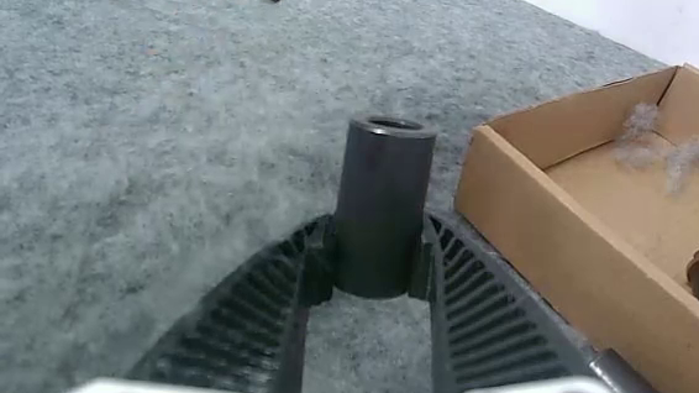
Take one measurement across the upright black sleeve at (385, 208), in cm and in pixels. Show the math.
Actual span ≈ 1.9 cm
Edges: (337, 201), (422, 214)
Apparent span = √((422 - 337)² + (214 - 201)²) = 86 px
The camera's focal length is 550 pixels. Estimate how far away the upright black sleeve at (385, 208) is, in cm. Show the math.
Distance = focal length × actual span / apparent span = 550 × 1.9 / 86 = 12.2 cm
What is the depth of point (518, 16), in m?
0.471
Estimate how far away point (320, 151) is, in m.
0.265
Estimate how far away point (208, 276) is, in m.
0.191
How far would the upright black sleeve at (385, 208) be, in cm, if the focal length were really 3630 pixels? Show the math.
Distance = focal length × actual span / apparent span = 3630 × 1.9 / 86 = 80.2 cm
